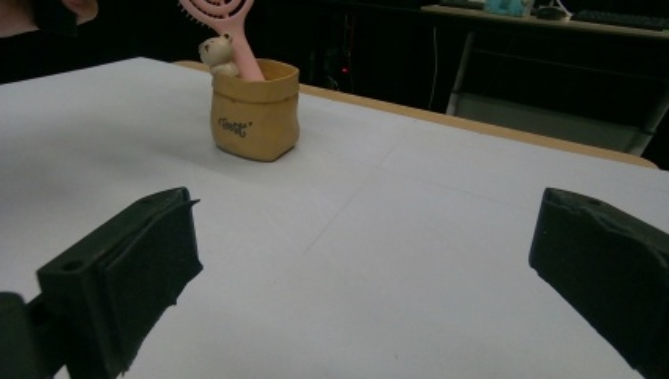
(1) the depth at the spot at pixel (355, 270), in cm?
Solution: 21.4 cm.
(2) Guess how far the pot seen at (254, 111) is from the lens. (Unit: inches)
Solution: 11.5 in.
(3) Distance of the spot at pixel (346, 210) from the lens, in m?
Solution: 0.266 m.
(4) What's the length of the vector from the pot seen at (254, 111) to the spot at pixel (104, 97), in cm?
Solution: 27.1 cm.
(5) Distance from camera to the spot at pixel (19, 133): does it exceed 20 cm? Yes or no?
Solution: Yes.
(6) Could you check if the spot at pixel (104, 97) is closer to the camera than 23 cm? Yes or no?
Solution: No.
